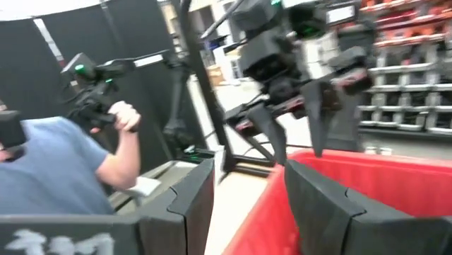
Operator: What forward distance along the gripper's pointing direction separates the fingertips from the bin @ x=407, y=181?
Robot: Looks like 193 mm.
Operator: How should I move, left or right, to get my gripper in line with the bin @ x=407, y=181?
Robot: Pretty sure it's right.
